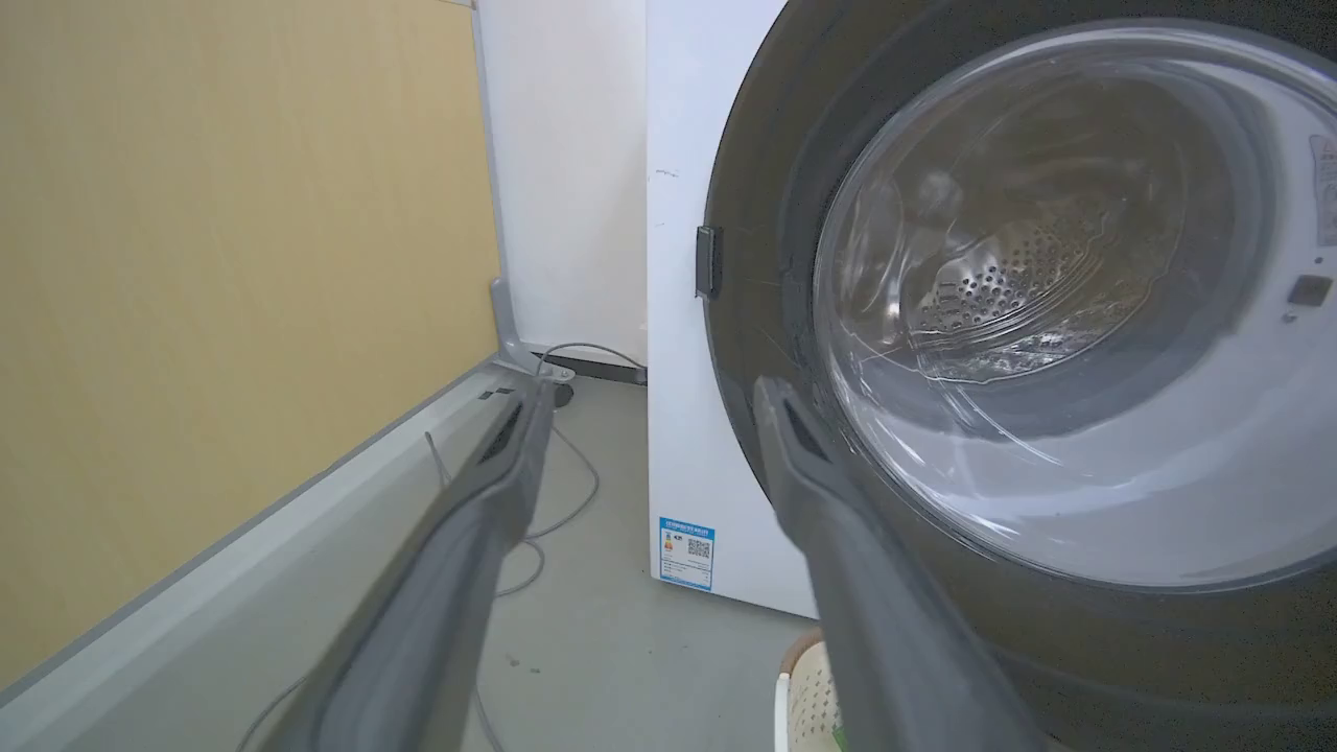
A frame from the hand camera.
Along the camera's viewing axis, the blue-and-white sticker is 62.2 cm out.
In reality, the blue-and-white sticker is 6.8 cm wide.
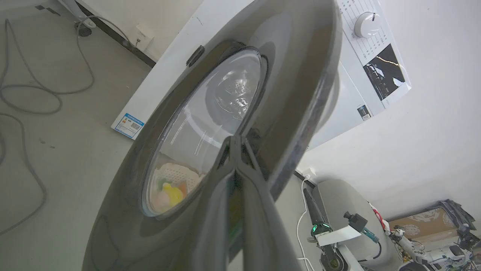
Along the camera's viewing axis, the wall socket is 96.4 cm out.
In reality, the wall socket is 11.1 cm wide.
